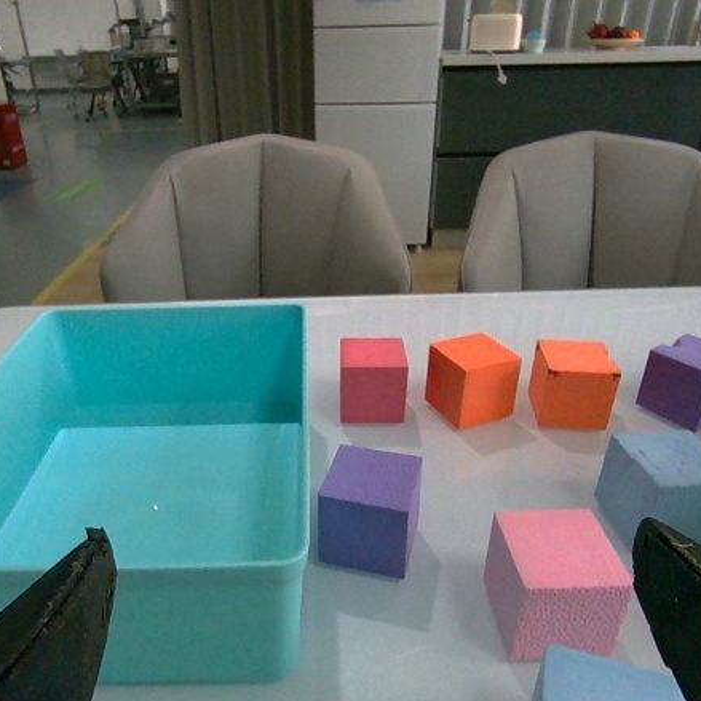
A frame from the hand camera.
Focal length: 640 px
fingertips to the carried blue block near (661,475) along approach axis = 253mm
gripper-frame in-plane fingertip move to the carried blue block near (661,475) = right 228mm; down 184mm
